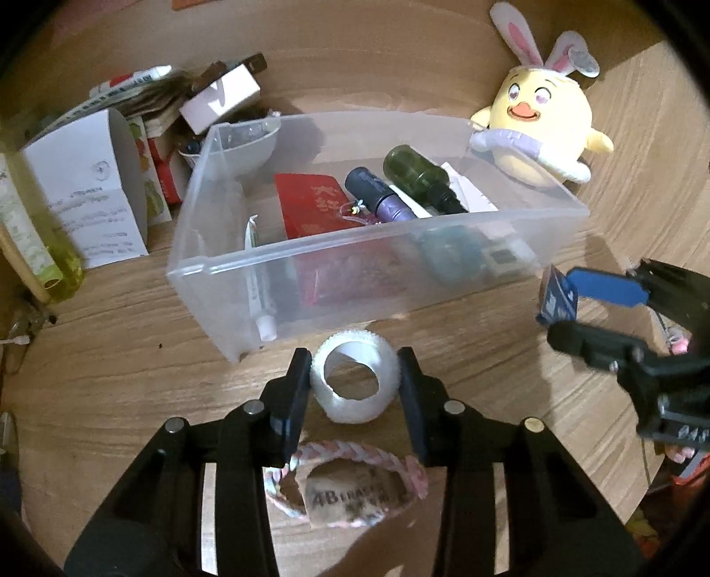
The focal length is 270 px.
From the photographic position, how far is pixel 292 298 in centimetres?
11.7

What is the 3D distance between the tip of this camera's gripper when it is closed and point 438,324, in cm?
6.6

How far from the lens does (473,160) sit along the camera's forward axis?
257 millimetres

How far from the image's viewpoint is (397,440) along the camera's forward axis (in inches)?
4.78

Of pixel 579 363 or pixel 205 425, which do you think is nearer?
pixel 205 425

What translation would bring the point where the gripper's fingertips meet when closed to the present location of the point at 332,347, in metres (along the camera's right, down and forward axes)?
(-0.010, -0.009, -0.013)

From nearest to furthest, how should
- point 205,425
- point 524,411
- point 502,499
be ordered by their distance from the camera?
point 205,425 → point 502,499 → point 524,411

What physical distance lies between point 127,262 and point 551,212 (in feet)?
1.075

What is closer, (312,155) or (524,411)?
(524,411)

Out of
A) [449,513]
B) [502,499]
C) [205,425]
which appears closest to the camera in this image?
[449,513]

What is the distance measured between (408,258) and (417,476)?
0.323 feet

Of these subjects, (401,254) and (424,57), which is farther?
(424,57)

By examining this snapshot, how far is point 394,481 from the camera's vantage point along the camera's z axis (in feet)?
0.322

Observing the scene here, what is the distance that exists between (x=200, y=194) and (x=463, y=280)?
6.21 inches

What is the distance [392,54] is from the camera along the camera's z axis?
0.795 feet

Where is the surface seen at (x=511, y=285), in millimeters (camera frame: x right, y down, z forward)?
(125, -2, 193)

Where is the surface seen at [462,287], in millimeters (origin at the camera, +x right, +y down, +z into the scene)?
(71, 0, 171)

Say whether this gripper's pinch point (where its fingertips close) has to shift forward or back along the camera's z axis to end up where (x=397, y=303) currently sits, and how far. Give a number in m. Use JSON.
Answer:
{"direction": "forward", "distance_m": 0.027}

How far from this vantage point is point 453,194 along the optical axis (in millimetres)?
205

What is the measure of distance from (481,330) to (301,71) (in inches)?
12.61

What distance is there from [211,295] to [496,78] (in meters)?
0.461

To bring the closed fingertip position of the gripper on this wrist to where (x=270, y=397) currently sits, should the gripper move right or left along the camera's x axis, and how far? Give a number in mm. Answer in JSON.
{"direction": "left", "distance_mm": 29}

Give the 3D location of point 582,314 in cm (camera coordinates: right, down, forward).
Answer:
(20.1, 2.4, 17.8)

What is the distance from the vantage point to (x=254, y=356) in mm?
145

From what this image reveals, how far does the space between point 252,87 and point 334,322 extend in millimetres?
218

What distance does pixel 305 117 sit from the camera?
0.622 feet

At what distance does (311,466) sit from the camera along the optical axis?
101 mm
